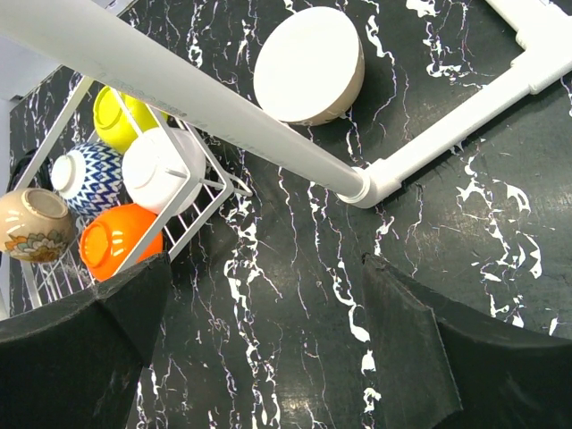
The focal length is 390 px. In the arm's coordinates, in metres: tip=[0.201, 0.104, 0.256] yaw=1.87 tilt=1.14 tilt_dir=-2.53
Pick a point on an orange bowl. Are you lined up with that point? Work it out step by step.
Orange bowl: pixel (113, 234)
Going straight down, the gripper lands at: (424, 275)
Gap right in the picture ≈ -0.322 m
Gap up in the picture ≈ 0.052 m
Picture right, in the arm's axes = (cos(yaw), sin(yaw)) = (cos(1.87), sin(1.87)) = (-0.295, 0.956)
Picture up, in the arm's axes = (-sin(yaw), cos(yaw)) = (-0.956, -0.295)
Move = gap right * picture right + gap up * picture up = -0.322 * (-0.295, 0.956) + 0.052 * (-0.956, -0.295) = (0.045, -0.323) m
New position = tip + move = (0.201, 0.104) + (0.045, -0.323) = (0.246, -0.219) m
Distance to move = sqrt(0.045^2 + (-0.323)^2) = 0.326 m
Lined up (within 0.02 m)? 0.326 >= 0.02, so no
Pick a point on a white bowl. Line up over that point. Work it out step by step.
White bowl: pixel (309, 64)
Going straight down, the gripper lands at: (424, 275)
Gap right in the picture ≈ -0.080 m
Gap up in the picture ≈ 0.206 m
Picture right, in the arm's axes = (cos(yaw), sin(yaw)) = (cos(1.87), sin(1.87)) = (-0.295, 0.956)
Picture up, in the arm's axes = (-sin(yaw), cos(yaw)) = (-0.956, -0.295)
Move = gap right * picture right + gap up * picture up = -0.080 * (-0.295, 0.956) + 0.206 * (-0.956, -0.295) = (-0.173, -0.137) m
New position = tip + move = (0.201, 0.104) + (-0.173, -0.137) = (0.028, -0.033) m
Distance to move = sqrt((-0.173)^2 + (-0.137)^2) = 0.221 m
Lined up before moving (within 0.02 m)? 0.221 >= 0.02, so no
